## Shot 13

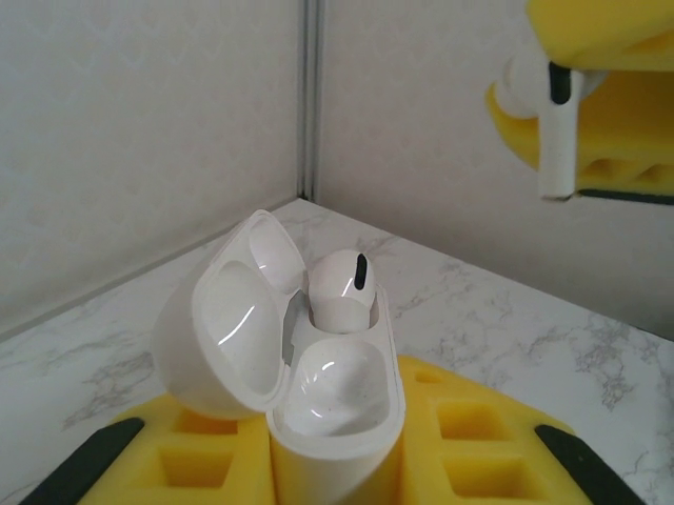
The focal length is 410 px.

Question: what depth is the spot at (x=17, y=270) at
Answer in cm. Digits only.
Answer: 50.3

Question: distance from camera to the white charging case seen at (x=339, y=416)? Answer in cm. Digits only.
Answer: 6.6

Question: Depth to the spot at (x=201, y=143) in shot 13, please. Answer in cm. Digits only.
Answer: 65.6

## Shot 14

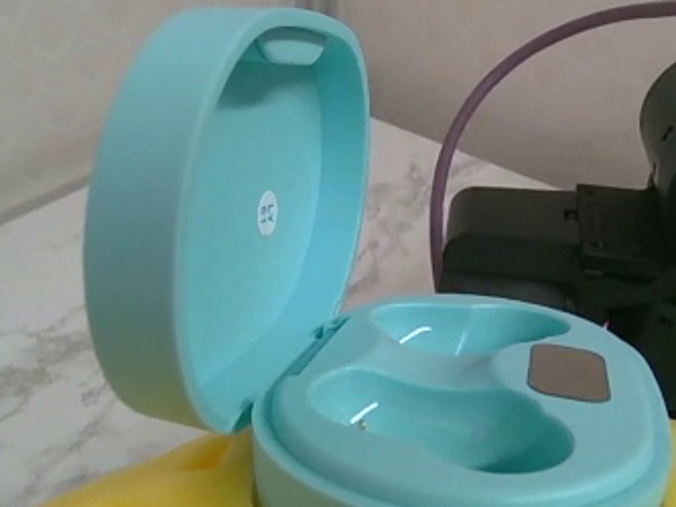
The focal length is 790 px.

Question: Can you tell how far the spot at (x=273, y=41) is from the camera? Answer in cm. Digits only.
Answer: 7.8

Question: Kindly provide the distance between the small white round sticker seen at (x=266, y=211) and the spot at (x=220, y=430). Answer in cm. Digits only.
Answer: 3.1

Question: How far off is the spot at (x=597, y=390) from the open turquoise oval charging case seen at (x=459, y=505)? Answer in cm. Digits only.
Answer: 2.7

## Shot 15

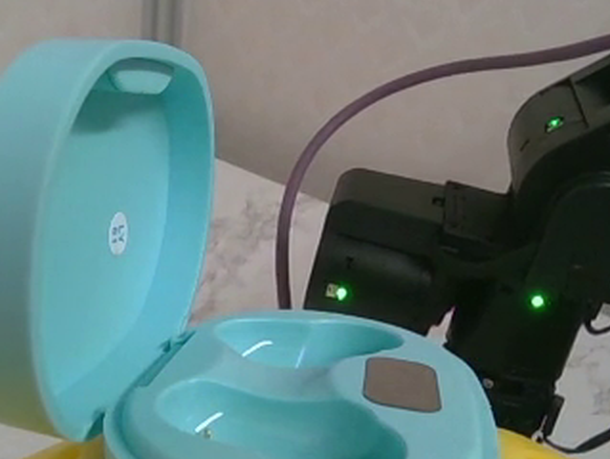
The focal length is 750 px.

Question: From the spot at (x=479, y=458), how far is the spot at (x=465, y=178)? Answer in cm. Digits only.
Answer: 72.9

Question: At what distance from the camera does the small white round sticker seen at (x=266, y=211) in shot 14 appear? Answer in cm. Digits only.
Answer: 9.8

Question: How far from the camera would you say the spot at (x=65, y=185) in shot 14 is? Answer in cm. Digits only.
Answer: 72.8

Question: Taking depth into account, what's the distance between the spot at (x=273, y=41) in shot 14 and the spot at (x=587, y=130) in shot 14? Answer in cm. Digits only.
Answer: 74.2

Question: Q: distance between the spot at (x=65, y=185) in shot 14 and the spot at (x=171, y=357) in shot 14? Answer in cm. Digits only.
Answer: 70.1

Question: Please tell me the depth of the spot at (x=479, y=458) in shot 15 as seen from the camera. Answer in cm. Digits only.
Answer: 7.2

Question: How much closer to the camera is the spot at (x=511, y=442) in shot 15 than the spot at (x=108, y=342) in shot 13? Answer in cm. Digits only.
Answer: 40.7

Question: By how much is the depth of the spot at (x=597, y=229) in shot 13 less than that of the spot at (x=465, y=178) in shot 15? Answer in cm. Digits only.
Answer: 16.9

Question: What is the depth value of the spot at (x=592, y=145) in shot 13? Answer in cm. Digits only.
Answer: 8.5

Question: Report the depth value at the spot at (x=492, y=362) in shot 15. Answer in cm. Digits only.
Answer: 33.0

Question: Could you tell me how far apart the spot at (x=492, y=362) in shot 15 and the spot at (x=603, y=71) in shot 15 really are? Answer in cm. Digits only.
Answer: 13.1

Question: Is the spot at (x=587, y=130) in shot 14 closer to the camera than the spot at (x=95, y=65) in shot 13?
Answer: No.

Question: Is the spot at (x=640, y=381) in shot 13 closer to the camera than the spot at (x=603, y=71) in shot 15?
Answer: No.

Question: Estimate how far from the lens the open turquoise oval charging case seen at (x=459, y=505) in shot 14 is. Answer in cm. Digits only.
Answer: 5.8

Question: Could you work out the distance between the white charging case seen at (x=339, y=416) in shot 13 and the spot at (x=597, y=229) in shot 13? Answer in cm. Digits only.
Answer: 67.7

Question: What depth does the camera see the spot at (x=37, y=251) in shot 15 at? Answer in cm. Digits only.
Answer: 7.4

